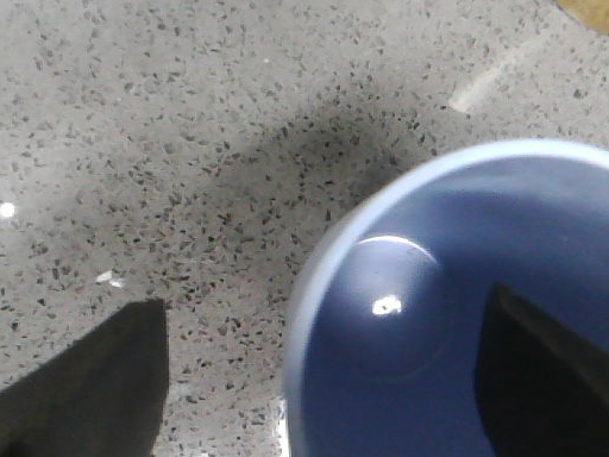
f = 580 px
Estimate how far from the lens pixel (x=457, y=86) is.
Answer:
20.0 centimeters
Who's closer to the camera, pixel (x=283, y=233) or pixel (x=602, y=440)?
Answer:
pixel (x=602, y=440)
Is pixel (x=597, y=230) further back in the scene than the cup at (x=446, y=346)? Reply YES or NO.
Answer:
NO
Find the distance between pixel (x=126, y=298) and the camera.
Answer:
18.8 centimeters
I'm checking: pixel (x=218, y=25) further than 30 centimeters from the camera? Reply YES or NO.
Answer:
NO
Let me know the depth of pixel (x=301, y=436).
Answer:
9.2 centimeters
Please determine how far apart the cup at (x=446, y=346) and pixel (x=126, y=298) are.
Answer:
10.4 centimeters
